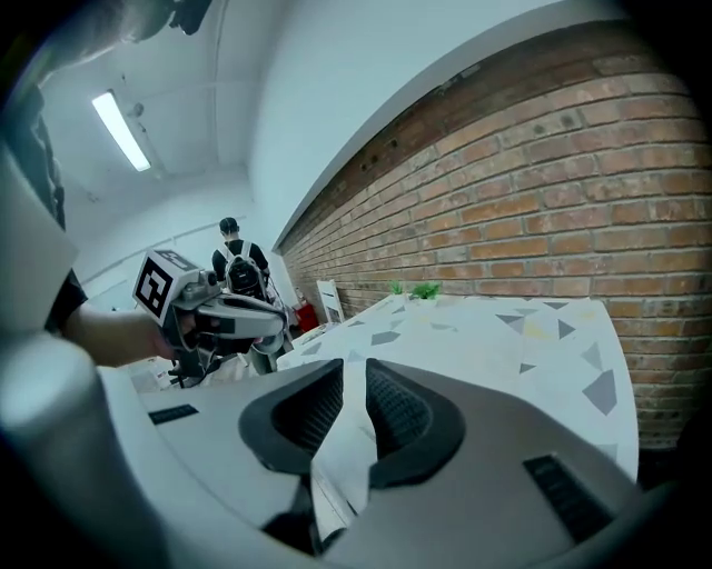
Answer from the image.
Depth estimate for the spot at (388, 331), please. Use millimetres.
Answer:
around 508 mm
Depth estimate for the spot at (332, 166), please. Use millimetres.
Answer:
around 692 mm
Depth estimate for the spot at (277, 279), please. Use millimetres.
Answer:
around 2611 mm
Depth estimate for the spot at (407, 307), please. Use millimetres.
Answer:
around 633 mm
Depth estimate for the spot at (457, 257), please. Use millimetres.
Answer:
around 526 mm
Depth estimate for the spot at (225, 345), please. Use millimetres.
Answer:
around 164 mm
